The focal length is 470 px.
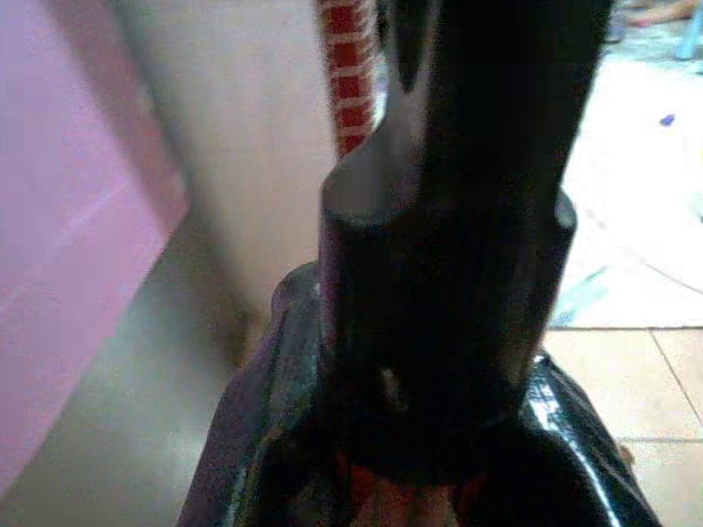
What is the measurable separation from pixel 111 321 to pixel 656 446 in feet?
3.153

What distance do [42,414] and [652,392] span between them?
1045 millimetres

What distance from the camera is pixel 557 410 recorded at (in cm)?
6.1

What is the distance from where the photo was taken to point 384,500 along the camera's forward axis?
0.065m

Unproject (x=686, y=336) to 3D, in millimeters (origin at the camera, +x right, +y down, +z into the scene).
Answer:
(750, 164, 1029)

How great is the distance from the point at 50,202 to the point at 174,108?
0.402m

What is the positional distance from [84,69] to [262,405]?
26.64 inches

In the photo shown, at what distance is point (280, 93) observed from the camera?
31.80 inches

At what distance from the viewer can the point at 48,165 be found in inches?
20.46

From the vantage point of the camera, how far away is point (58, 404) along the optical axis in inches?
19.99

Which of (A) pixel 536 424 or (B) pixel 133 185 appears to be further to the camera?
(B) pixel 133 185

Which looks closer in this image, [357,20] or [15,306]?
[15,306]

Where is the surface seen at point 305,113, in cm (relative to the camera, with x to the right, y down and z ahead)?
(-8.1, -26.5, 82.3)

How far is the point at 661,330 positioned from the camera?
41.22 inches

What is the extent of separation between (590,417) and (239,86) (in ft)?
2.788

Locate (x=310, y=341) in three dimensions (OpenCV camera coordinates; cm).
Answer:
(-0.6, 1.1, 6.6)

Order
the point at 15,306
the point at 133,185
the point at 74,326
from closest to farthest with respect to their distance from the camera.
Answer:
1. the point at 15,306
2. the point at 74,326
3. the point at 133,185

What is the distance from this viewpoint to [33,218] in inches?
19.46

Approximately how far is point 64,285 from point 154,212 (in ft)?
0.737

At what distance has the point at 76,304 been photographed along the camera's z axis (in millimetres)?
544

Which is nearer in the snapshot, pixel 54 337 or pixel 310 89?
pixel 54 337

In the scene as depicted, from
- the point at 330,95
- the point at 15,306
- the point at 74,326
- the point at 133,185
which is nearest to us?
the point at 15,306

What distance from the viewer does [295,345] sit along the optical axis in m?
0.066
